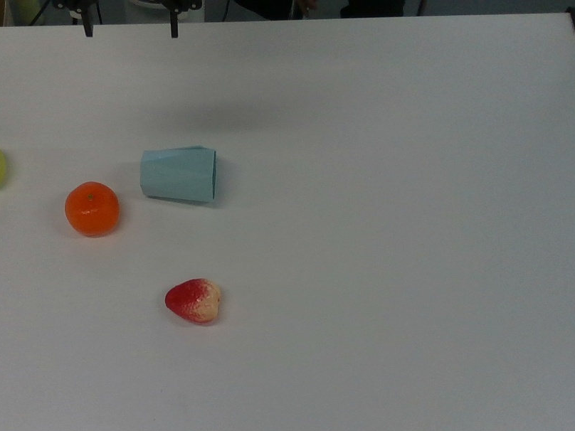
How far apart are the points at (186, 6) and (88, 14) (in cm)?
10.7
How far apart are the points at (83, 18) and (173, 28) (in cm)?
9.6
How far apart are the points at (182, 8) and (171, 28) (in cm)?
2.9
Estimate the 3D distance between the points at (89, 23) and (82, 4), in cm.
3.5
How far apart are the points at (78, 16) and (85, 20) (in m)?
0.008
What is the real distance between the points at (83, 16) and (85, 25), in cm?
1.4
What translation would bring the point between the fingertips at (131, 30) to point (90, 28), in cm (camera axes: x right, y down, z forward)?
-4.3, 0.1, -1.2
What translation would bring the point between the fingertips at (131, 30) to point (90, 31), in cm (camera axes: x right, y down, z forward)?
-4.3, 0.5, -1.2
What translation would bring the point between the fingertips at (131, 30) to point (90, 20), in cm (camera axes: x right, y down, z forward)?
-4.3, -0.7, -1.2
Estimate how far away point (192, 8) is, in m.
0.655
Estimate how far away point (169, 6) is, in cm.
65.3
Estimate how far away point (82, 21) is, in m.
0.680
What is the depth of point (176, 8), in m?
0.656
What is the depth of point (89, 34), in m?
0.692
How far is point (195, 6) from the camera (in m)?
0.654
